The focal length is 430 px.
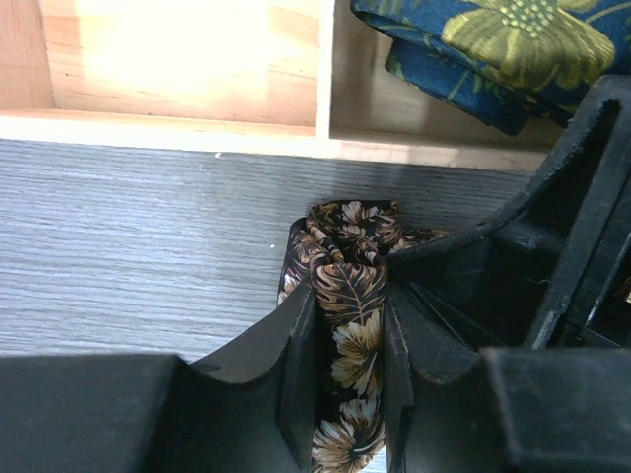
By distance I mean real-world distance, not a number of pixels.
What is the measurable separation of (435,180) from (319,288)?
8.5 cm

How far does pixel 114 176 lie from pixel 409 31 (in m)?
0.137

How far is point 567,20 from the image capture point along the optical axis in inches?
3.92

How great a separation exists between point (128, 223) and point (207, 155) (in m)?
0.048

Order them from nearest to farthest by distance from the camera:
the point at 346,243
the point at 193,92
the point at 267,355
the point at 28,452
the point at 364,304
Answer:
the point at 28,452 < the point at 267,355 < the point at 364,304 < the point at 346,243 < the point at 193,92

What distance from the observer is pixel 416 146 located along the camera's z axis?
5.14 inches

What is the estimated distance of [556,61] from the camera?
10.2 centimetres

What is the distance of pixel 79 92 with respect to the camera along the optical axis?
6.88 inches

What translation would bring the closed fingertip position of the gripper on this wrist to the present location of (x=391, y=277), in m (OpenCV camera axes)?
(0.015, -0.004, -0.001)

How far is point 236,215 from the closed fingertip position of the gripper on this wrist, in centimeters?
7.0

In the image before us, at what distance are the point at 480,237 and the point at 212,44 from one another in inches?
4.92

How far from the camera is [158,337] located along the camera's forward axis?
214 mm

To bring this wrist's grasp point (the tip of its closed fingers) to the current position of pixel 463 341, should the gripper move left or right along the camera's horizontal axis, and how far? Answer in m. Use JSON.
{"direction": "right", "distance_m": 0.033}

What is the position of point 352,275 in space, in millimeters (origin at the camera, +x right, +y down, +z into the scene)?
(11, 12, 127)

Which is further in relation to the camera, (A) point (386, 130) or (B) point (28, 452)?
(A) point (386, 130)

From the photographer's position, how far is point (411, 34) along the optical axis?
0.113 m

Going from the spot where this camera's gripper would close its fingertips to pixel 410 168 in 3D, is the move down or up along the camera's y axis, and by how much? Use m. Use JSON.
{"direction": "up", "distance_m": 0.048}

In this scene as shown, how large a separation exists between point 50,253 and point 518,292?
0.195 metres

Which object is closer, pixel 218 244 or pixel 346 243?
pixel 346 243

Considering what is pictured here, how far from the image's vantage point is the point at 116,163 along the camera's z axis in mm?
187

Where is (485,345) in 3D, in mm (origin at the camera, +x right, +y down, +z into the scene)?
(50, 32, 120)

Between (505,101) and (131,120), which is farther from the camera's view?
(131,120)

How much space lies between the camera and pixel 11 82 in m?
0.154

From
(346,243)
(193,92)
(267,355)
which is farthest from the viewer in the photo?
(193,92)

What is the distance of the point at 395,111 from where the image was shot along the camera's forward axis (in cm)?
17.2

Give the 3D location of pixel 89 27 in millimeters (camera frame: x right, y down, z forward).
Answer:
(-84, -78, 167)

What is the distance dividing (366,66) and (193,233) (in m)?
0.103
